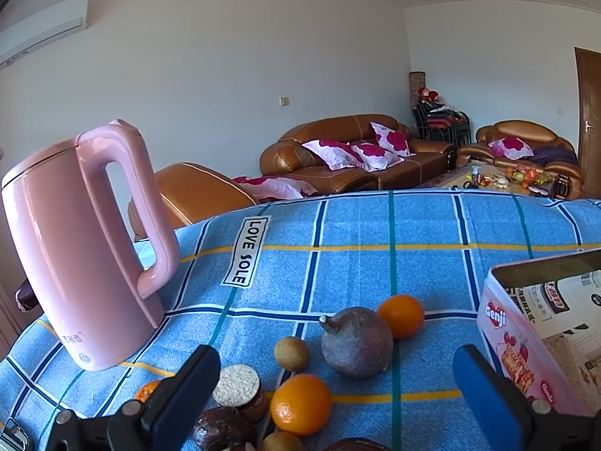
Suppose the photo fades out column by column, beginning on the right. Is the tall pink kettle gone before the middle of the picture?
No

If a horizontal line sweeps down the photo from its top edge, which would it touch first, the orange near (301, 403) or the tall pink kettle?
The tall pink kettle

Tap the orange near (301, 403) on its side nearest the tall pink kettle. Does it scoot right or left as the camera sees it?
Right

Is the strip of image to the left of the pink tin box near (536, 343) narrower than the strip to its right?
No

